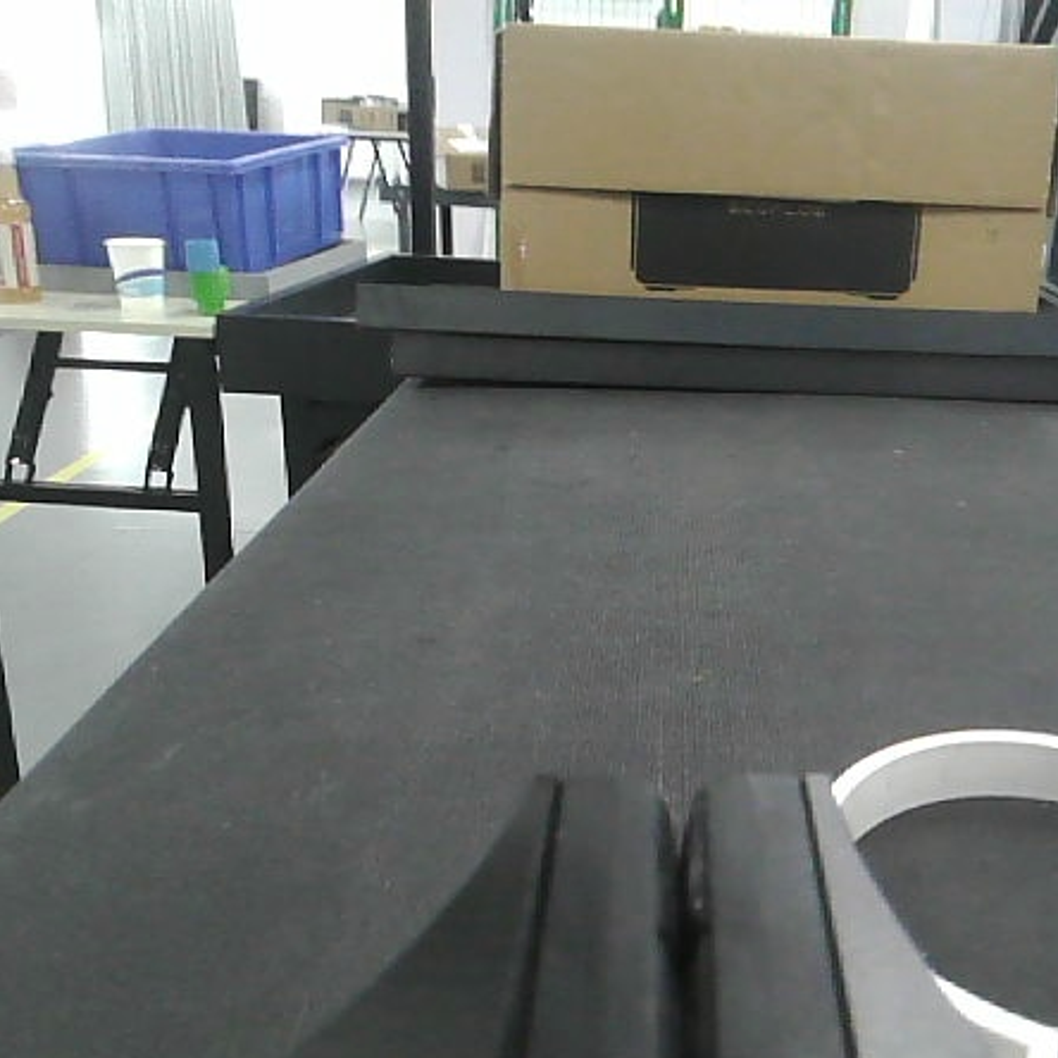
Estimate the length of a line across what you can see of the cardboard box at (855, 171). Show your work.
Physical size ≈ 46.7 cm
Edges: (500, 157), (1050, 180)
Size in the image = √((1050 − 500)² + (180 − 157)²) = 550 px
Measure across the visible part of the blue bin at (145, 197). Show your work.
Physical size ≈ 44.1 cm
Edges: (26, 193), (340, 204)
Size in the image = √((340 − 26)² + (204 − 193)²) = 314 px
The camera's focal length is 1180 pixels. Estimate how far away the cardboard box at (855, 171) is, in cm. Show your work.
Depth = focal length × physical size / size in the image = 1180 × 46.7 / 550 = 100.2 cm
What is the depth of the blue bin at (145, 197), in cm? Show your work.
Depth = focal length × physical size / size in the image = 1180 × 44.1 / 314 = 165.7 cm
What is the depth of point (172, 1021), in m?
0.321
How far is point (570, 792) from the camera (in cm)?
10.5
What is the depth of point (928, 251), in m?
1.018
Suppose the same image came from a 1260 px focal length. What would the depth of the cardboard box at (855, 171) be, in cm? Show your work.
Depth = focal length × physical size / size in the image = 1260 × 46.7 / 550 = 107.0 cm
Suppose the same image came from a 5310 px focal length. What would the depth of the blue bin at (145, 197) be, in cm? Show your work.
Depth = focal length × physical size / size in the image = 5310 × 44.1 / 314 = 745.8 cm
